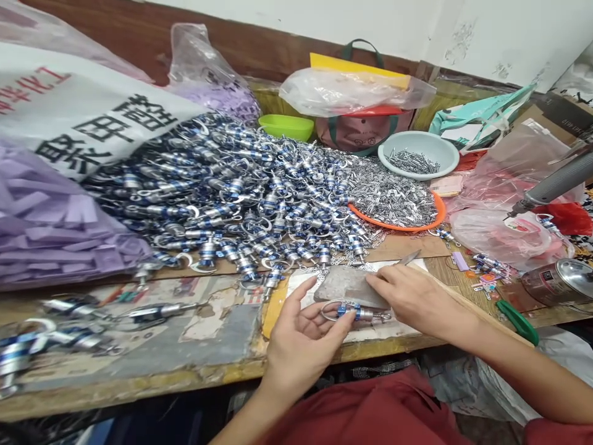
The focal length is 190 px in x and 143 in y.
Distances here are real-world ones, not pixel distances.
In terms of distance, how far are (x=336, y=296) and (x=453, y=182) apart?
0.453 metres

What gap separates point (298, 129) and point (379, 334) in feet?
2.375

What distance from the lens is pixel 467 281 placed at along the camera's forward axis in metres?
0.279

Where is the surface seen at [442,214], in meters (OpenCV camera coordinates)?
(0.332, -0.027, 0.375)

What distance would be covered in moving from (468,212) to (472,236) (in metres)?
0.078

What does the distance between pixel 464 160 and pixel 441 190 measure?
5.60 inches

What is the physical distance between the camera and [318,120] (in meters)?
0.604

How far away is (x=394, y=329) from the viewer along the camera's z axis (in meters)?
0.261

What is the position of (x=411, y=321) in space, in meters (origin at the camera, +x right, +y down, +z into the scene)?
(0.118, 0.144, 0.182)

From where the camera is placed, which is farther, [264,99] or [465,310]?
[264,99]

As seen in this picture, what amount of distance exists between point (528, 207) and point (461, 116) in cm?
47.4

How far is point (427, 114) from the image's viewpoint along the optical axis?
48.1 centimetres

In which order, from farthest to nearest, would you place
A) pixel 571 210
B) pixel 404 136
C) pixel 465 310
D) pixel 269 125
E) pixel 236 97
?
pixel 269 125 → pixel 236 97 → pixel 404 136 → pixel 571 210 → pixel 465 310

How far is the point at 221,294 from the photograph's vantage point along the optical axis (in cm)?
36.5

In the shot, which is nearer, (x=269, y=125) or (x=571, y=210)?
(x=571, y=210)

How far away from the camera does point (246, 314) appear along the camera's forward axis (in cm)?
33.2

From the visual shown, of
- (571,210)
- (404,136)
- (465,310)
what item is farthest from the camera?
(404,136)

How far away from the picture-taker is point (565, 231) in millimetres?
265

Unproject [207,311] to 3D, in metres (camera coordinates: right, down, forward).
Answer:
(-0.111, 0.165, 0.349)

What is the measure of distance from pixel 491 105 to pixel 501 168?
0.946 feet

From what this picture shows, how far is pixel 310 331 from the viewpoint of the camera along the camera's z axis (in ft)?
0.781

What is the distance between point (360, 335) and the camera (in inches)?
10.56
